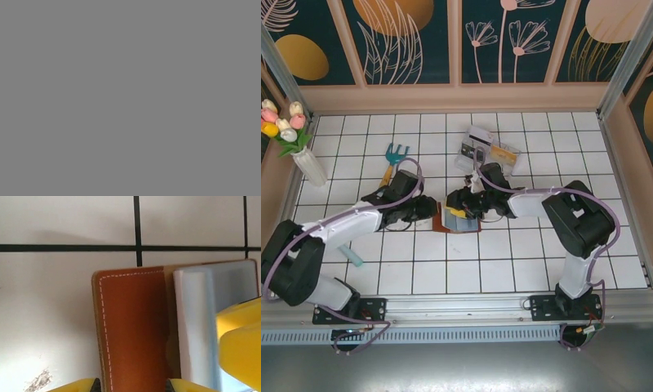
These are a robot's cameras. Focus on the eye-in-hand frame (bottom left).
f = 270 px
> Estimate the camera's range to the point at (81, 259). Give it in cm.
15 cm.
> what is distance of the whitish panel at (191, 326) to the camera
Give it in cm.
15 cm.
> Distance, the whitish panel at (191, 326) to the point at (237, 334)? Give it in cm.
5 cm.
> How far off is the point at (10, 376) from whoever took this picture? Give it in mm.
133 mm.
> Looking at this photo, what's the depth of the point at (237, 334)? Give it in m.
0.11 m.
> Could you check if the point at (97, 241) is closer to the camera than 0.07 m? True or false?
False.
